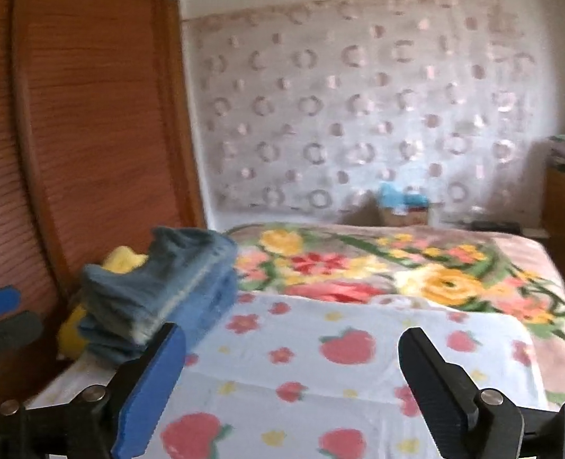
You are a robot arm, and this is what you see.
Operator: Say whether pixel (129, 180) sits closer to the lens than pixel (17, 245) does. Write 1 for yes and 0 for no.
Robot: 0
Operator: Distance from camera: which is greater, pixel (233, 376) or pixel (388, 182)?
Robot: Pixel (388, 182)
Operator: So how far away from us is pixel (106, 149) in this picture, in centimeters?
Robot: 99.5 cm
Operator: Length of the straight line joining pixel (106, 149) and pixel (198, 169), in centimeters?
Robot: 142.5 cm
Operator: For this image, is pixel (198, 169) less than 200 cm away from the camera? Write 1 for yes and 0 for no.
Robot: 0
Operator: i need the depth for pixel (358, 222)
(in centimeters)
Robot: 220.2 cm
